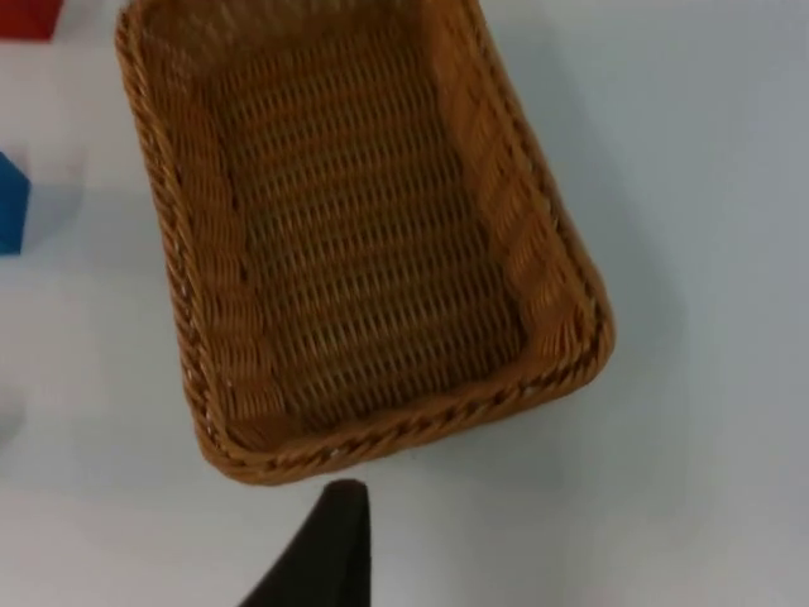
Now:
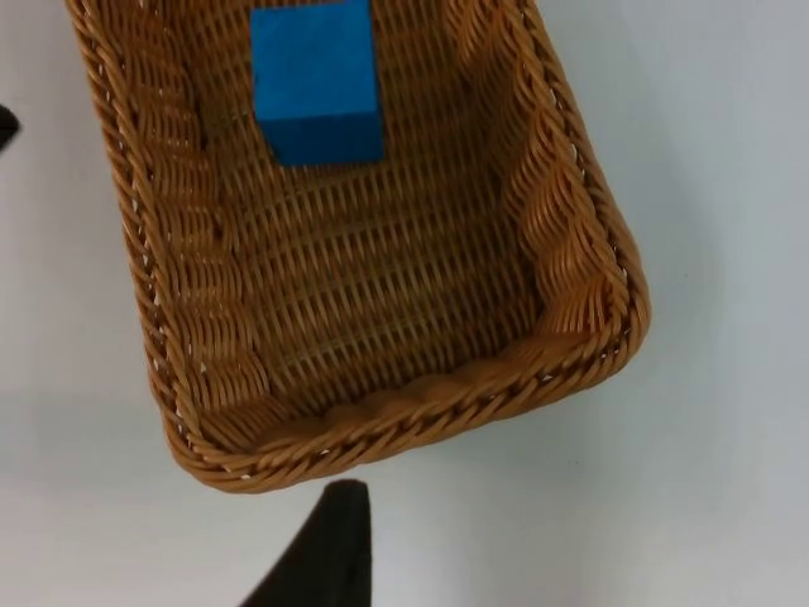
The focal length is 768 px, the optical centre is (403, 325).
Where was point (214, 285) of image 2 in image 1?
[240, 316]
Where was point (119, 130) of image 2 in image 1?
[166, 187]
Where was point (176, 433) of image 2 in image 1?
[205, 433]
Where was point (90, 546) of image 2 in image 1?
[119, 552]
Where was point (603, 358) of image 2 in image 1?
[576, 371]
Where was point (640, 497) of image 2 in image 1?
[615, 508]
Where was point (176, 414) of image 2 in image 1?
[206, 417]
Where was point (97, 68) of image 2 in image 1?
[149, 139]
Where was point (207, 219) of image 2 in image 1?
[236, 263]
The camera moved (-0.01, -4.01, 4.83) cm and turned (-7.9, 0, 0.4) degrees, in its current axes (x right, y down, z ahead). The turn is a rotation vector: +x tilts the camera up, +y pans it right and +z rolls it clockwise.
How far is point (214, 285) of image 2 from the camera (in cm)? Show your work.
Match in image 1: (240, 316)
Lens distortion: small
Corrected for the turn = (240, 316) rotated by (7.9, 0, -0.4) degrees = (238, 210)
Parallax in y = 210 - 285 = -75 px
Pixels from centre = 210 - 325 = -115 px
Depth = (focal length × move down - pixels from centre × move ahead) / parallax = (768 × (-4.01) - (-115) × 4.83) / (-75) = (-3079.68 - (-555.45)) / (-75) = -2524.23 / (-75) = 33.7 cm
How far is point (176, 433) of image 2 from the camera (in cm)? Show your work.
Match in image 1: (205, 433)
Lens distortion: small
Corrected for the turn = (205, 433) rotated by (7.9, 0, -0.4) degrees = (207, 328)
Parallax in y = 328 - 433 = -105 px
Pixels from centre = 328 - 325 = 3 px
Depth = (focal length × move down - pixels from centre × move ahead) / parallax = (768 × (-4.01) - 3 × 4.83) / (-105) = (-3079.68 - 14.49) / (-105) = -3094.17 / (-105) = 29.5 cm
